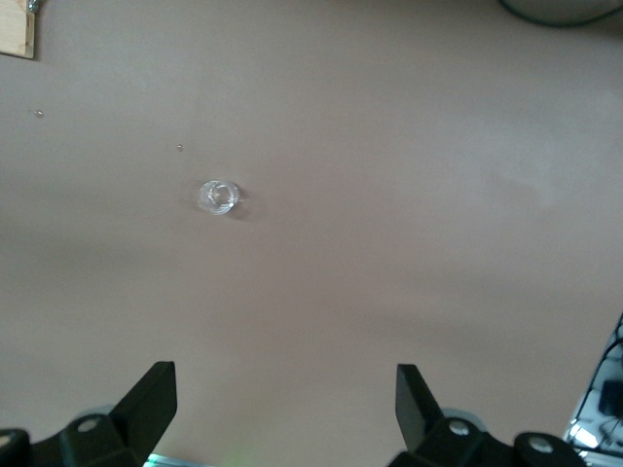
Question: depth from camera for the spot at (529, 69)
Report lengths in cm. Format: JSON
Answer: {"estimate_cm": 55.9}

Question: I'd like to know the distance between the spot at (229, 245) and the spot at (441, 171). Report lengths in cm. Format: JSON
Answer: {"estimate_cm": 35.5}

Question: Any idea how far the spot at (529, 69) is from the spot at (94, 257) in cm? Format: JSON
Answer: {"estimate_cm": 73.5}

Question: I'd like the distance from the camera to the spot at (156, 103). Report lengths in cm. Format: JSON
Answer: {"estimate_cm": 55.9}

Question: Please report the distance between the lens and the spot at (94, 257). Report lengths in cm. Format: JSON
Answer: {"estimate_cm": 60.6}

